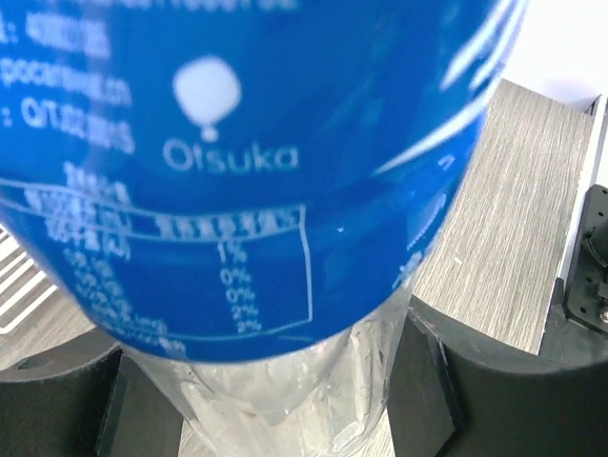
Prompt: For this image, determine the depth of the spot at 69,320.
Response: 33.6 cm

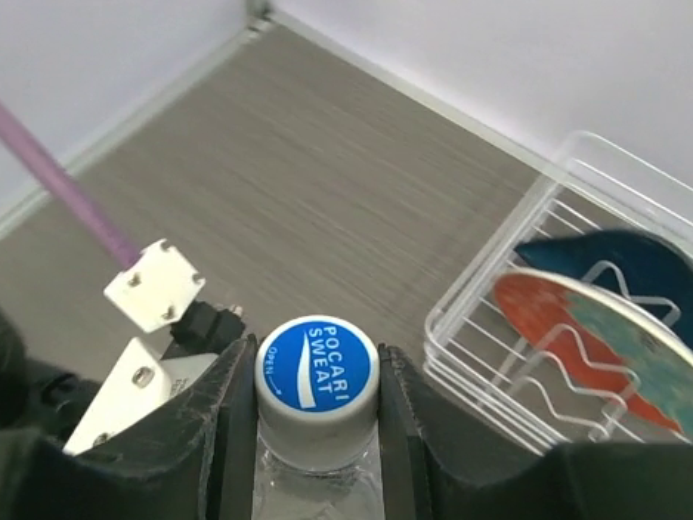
Prompt: For this image, determine the depth of the spot at 148,322.
Response: 15.6 cm

